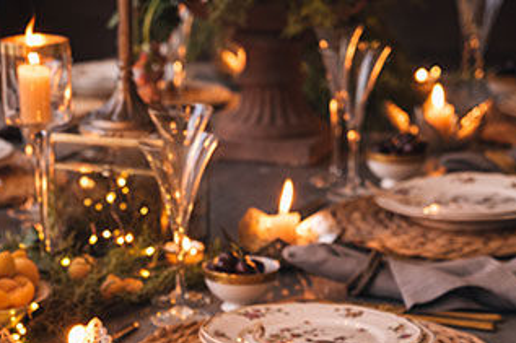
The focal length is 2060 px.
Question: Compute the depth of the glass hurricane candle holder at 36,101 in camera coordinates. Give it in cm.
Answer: 244

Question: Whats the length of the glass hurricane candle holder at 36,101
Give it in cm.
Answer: 27

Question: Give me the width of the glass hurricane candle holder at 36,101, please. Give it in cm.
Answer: 8

